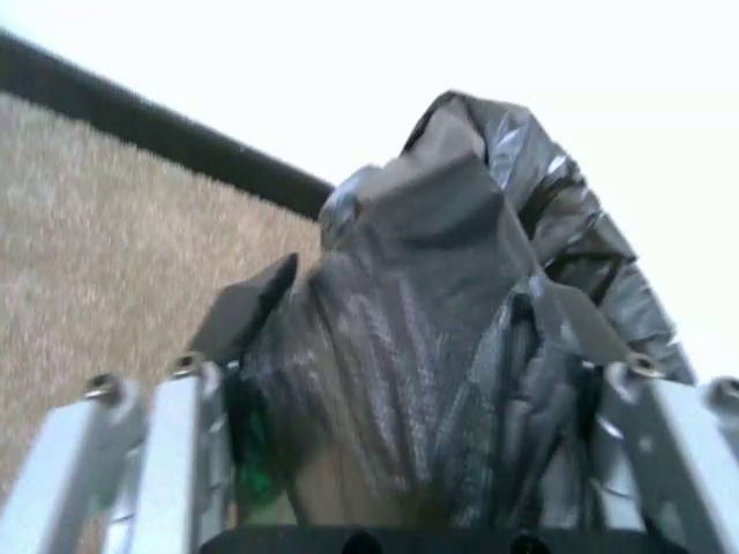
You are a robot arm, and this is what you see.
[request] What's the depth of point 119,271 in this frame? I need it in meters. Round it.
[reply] 0.36
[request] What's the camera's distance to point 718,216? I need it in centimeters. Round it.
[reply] 60
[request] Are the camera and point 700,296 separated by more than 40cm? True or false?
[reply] true
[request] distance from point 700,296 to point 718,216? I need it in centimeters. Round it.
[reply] 13
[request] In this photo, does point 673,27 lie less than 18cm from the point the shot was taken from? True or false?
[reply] false
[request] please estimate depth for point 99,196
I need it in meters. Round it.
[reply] 0.39
